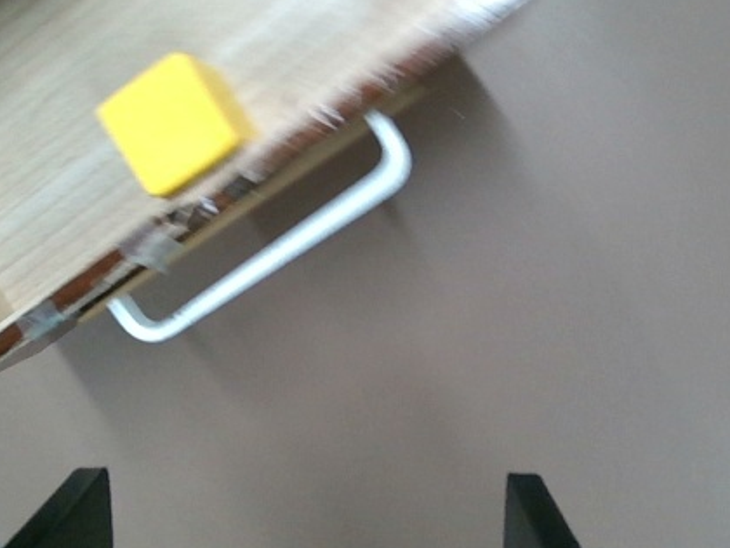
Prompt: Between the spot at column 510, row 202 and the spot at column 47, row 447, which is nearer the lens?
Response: The spot at column 510, row 202.

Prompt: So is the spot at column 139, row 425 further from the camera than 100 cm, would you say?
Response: Nope.

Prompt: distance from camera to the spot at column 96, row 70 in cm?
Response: About 35.0 cm.

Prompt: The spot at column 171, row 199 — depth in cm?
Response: About 31.4 cm.

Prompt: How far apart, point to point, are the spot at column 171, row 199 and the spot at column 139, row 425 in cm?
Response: About 24.4 cm.

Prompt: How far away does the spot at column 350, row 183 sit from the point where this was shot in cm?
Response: About 45.3 cm.

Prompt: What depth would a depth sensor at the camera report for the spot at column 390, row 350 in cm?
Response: About 46.2 cm.

